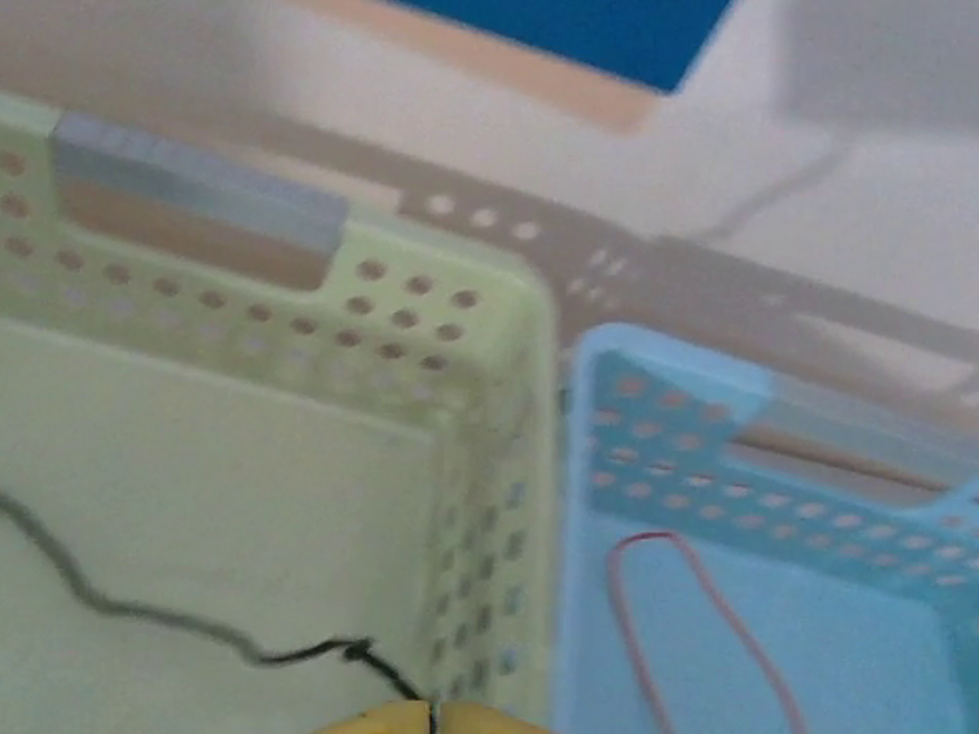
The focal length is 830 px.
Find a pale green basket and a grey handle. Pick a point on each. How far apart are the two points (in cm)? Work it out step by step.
Pale green basket: at (294, 464), depth ≈ 27.5 cm
Grey handle: at (103, 154), depth ≈ 21.6 cm
Difference in the image plane ≈ 9.2 cm
Depth difference = 27.5 − 21.6 = 5.9 cm
Distance = √(difference in the image plane² + depth difference²) = √(9.2² + 5.9²) = 10.9 cm
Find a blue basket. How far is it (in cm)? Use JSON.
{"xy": [908, 565], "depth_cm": 30.4}
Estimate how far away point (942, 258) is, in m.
0.273
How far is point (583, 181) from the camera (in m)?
0.257
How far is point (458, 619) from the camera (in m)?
0.240
